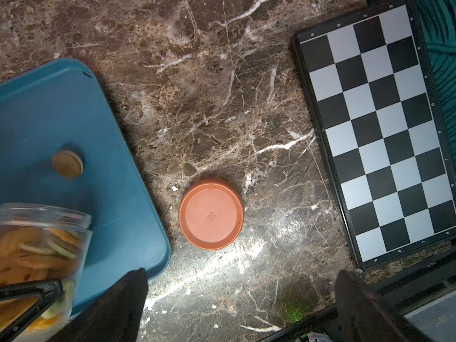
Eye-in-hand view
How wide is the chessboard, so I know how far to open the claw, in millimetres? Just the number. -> 143
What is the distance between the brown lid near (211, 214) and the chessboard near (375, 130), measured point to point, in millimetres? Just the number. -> 217
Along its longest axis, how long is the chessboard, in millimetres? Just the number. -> 272
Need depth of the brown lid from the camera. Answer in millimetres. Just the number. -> 247
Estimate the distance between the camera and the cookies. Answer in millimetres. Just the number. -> 173
